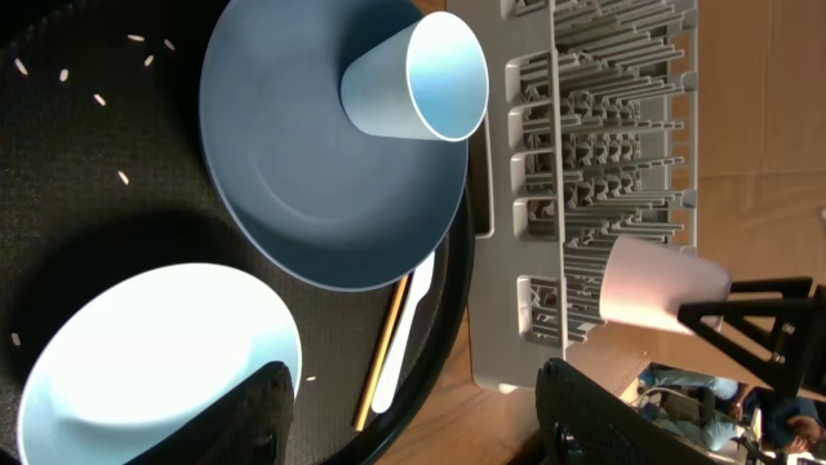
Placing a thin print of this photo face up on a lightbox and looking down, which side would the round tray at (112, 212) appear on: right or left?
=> left
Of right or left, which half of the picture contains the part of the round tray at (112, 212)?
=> left
